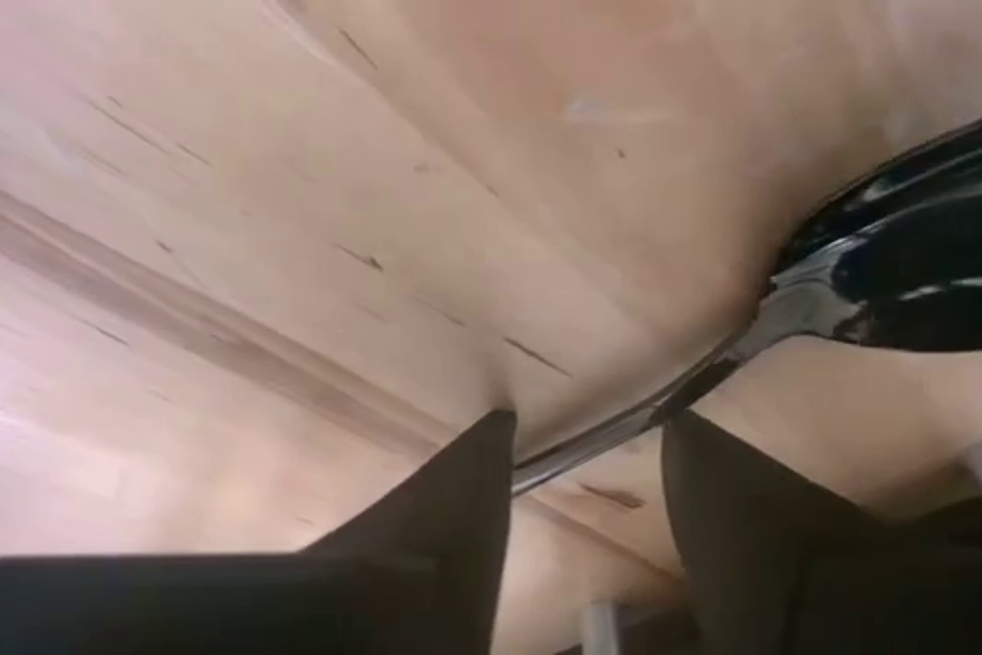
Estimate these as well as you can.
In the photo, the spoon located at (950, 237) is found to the right of the gripper.
